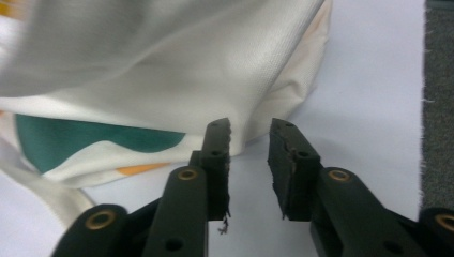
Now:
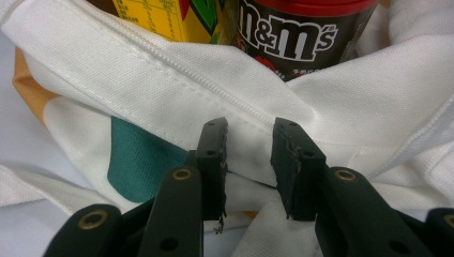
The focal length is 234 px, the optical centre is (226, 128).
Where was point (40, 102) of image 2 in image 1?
out of view
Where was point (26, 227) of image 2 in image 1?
out of view
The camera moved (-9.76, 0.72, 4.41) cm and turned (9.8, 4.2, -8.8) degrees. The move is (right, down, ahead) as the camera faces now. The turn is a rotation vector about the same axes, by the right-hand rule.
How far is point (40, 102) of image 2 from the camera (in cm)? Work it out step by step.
In image 1: out of view, so can't triangulate
Estimated depth ≈ 12.8 cm
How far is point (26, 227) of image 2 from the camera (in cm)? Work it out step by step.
In image 1: out of view, so can't triangulate
Estimated depth ≈ 10.3 cm
